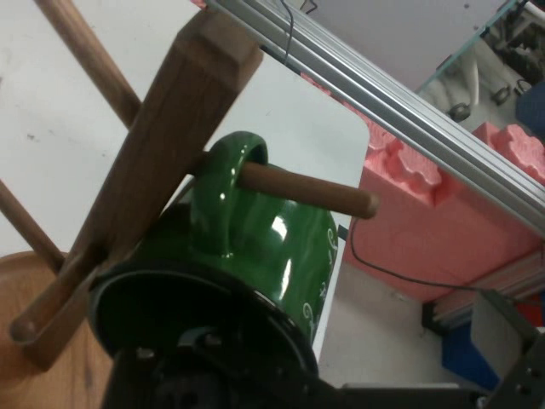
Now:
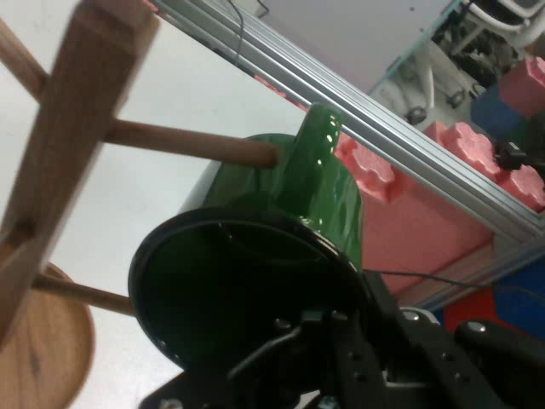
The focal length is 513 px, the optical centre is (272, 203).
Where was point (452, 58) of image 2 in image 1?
[497, 53]
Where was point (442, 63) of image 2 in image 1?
[487, 58]
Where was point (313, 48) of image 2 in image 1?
[361, 46]
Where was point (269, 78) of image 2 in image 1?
[315, 76]
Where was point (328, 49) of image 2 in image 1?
[376, 47]
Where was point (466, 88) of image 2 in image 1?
[511, 84]
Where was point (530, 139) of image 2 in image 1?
out of view
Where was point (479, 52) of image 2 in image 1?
[525, 47]
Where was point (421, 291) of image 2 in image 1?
[463, 297]
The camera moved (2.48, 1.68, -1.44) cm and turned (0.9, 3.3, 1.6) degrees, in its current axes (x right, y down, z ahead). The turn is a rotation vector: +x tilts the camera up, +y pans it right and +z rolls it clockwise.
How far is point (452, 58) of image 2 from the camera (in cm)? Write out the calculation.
In image 1: (497, 53)
Lens distortion: small
Corrected for the turn = (497, 53) rotated by (-0.9, -3.3, -1.6) degrees = (458, 59)
Disparity in x = 458 − 452 = 6 px, too small to triangulate
Depth by eye ≈ 288.3 cm
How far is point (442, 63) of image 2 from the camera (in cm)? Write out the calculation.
In image 1: (487, 58)
Lens distortion: small
Corrected for the turn = (487, 58) rotated by (-0.9, -3.3, -1.6) degrees = (448, 64)
Disparity in x = 448 − 442 = 6 px, too small to triangulate
Depth by eye ≈ 269.8 cm
